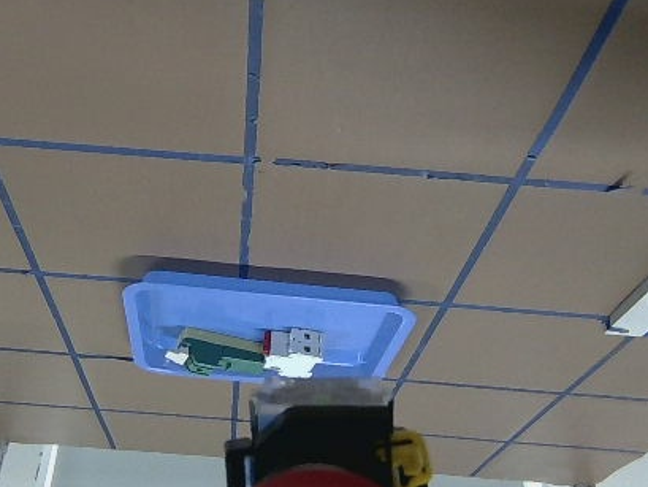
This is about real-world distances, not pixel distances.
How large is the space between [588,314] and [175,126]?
0.552 meters

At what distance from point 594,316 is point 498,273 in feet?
0.543

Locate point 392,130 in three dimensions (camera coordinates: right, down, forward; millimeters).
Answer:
(56, -93, 614)

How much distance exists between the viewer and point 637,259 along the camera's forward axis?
78.4 centimetres

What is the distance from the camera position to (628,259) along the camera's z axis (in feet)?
2.571

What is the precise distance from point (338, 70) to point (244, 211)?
0.207m

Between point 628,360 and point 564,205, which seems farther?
point 628,360

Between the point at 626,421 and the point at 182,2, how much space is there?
39.94 inches

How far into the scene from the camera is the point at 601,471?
4.796ft

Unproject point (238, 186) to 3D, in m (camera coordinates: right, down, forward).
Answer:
(-0.080, -0.053, 0.681)

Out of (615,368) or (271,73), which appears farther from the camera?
(615,368)

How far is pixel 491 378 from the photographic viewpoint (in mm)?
1065

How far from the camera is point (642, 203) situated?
699 mm

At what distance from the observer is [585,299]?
85.7cm

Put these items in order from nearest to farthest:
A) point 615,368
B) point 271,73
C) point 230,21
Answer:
1. point 230,21
2. point 271,73
3. point 615,368

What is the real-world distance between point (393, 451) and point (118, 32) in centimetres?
43.2

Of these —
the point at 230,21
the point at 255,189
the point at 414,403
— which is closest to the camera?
the point at 230,21

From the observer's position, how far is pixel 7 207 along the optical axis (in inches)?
28.06

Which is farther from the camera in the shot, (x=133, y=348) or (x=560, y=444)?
(x=560, y=444)

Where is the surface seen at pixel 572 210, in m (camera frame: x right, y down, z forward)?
(0.231, -0.031, 0.708)

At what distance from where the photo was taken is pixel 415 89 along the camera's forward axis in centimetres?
57.2

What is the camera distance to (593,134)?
616 millimetres

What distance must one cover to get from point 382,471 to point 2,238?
0.691 meters
